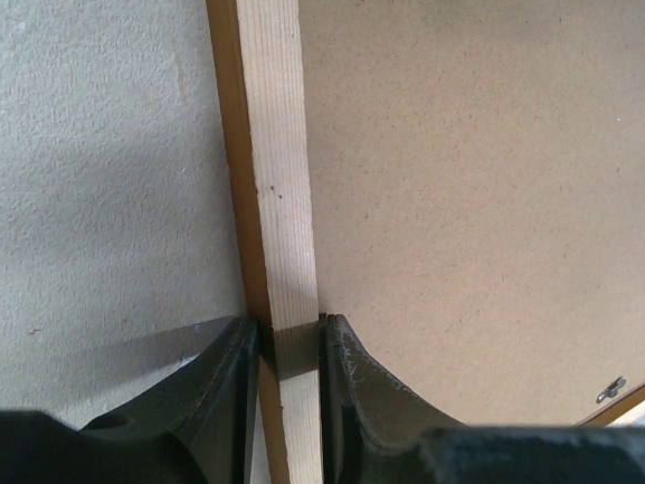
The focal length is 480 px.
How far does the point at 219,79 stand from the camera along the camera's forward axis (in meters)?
0.119

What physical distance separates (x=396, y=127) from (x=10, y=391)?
0.423 feet

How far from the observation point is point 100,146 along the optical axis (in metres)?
0.112

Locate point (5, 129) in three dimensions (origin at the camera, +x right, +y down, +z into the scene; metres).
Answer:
(-0.069, -0.024, 0.102)

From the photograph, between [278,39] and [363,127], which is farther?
[363,127]

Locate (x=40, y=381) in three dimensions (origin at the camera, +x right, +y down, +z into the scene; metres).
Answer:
(-0.075, 0.037, 0.125)

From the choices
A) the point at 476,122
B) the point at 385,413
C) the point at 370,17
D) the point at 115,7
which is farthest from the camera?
the point at 476,122

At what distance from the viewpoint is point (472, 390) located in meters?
0.215

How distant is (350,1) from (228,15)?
3.6 cm

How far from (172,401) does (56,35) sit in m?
0.080

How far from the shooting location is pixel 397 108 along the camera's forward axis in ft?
0.474

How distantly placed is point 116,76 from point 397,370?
0.139 meters

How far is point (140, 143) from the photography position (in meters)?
0.117

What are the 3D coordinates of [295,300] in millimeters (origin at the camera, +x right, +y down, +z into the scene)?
(-8, 17, 138)

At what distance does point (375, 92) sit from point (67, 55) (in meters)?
0.079

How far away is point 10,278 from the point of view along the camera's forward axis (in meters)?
0.113

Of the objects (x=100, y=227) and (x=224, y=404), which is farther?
(x=100, y=227)

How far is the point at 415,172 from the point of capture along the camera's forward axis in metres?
0.156

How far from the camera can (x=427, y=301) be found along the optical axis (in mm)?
180

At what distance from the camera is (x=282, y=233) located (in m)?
0.128

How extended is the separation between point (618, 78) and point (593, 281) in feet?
0.315

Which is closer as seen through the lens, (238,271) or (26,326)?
(26,326)

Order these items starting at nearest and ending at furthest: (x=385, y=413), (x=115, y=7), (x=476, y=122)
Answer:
1. (x=385, y=413)
2. (x=115, y=7)
3. (x=476, y=122)
